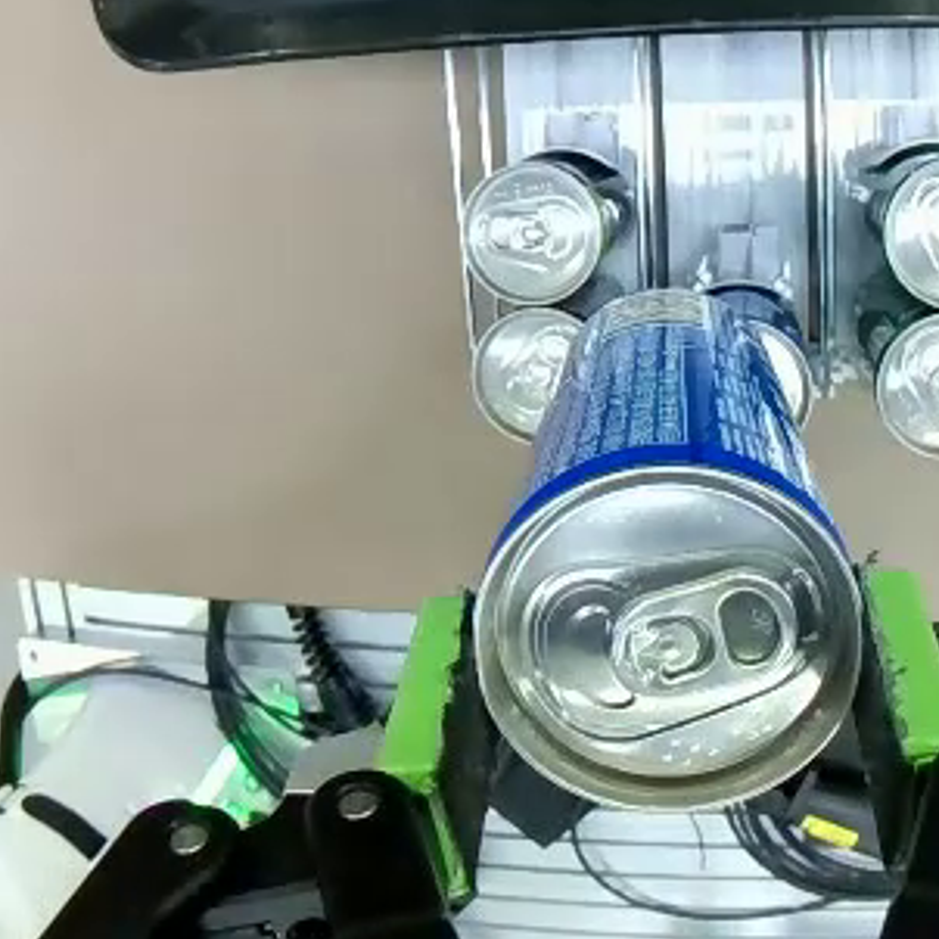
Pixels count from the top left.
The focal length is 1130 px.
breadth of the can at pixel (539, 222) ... 6 centimetres.
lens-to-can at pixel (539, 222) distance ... 40 centimetres.
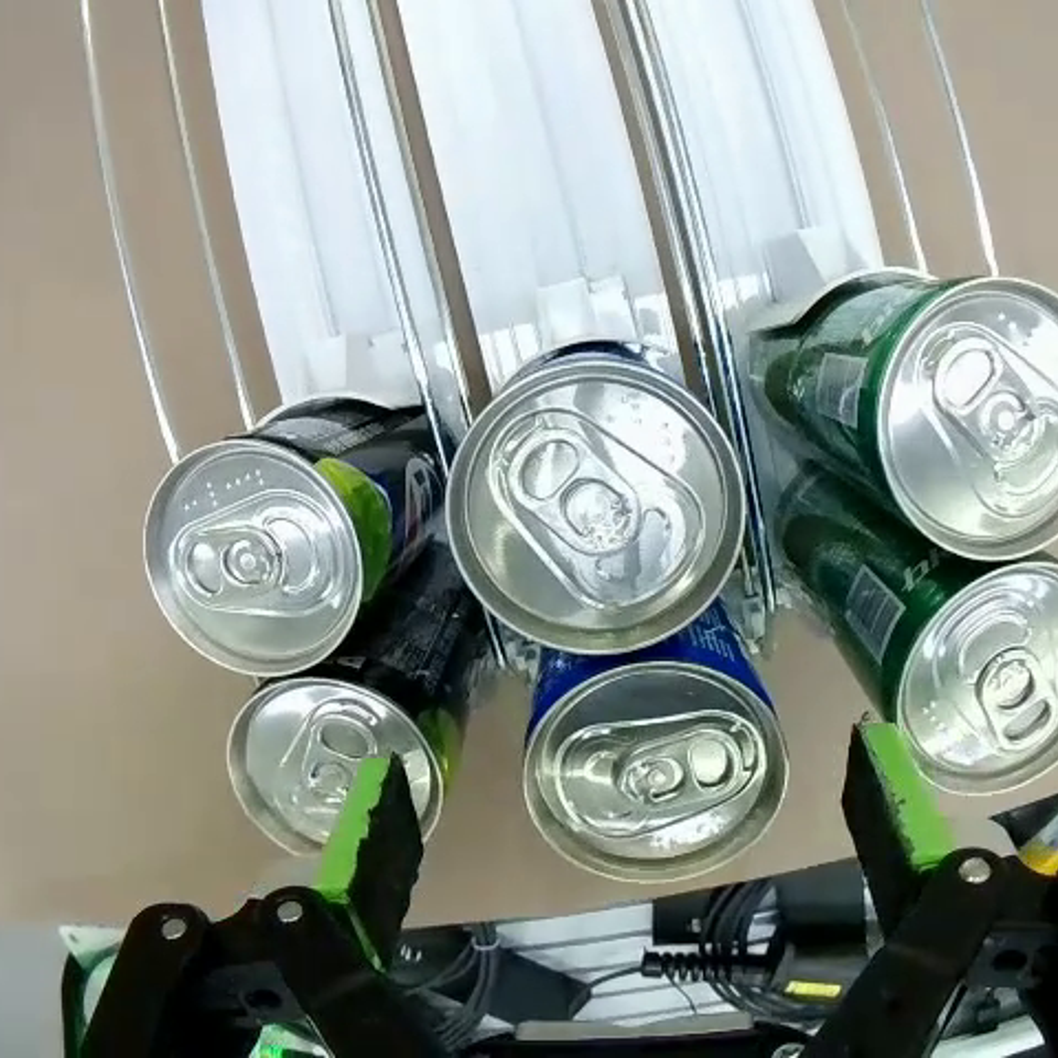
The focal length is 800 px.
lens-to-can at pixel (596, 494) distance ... 13 centimetres.
